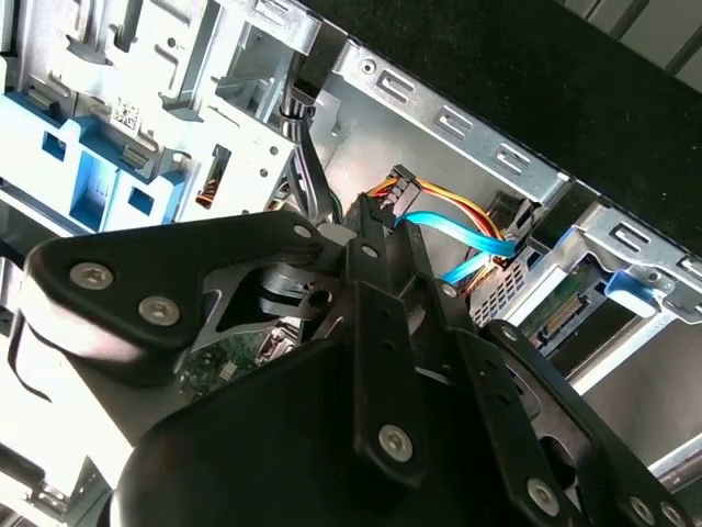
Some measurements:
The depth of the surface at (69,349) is 6.8 centimetres.
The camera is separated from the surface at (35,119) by 17.6 centimetres.
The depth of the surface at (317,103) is 25.7 centimetres.
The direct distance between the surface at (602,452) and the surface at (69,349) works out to 10.3 centimetres.
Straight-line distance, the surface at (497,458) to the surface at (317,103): 22.9 centimetres.
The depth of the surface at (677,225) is 13.1 centimetres.
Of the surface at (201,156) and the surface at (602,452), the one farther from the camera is the surface at (201,156).
